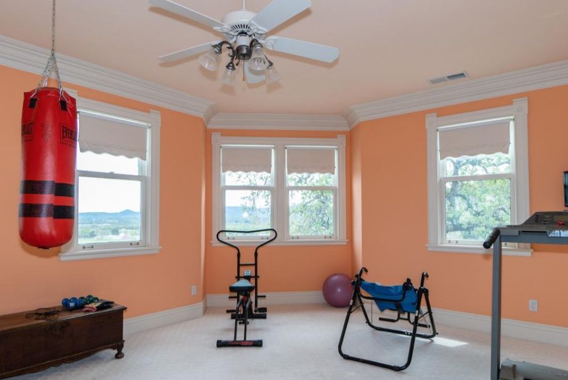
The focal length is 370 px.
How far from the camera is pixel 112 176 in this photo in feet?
13.1

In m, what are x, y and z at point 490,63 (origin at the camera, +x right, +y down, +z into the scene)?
(2.01, -1.22, 3.59)

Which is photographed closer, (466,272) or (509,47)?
(509,47)

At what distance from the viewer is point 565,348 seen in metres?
3.37

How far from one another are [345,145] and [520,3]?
3.02 meters

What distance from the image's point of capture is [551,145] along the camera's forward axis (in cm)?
366

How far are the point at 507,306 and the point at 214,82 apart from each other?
398 centimetres

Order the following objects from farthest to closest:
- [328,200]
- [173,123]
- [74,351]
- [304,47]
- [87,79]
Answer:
[328,200], [173,123], [87,79], [74,351], [304,47]

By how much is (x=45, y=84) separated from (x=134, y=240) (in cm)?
178

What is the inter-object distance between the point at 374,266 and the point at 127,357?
9.96 ft

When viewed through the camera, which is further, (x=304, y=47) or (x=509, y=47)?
(x=509, y=47)

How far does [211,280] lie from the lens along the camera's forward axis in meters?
5.18

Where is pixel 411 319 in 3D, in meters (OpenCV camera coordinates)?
(1.52, 1.55, 4.27)

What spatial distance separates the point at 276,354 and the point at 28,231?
7.42 feet

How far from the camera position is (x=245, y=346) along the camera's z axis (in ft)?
11.6

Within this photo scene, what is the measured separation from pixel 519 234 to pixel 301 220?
3.41m

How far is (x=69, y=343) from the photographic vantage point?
298 centimetres

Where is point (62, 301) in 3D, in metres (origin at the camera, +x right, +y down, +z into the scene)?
(-1.97, 1.00, 3.26)

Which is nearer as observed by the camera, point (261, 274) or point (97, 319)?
point (97, 319)

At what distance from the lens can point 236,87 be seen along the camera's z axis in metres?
4.35

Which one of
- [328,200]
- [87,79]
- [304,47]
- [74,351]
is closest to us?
[304,47]

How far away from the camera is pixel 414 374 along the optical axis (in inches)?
113

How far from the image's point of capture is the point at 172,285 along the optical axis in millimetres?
4376
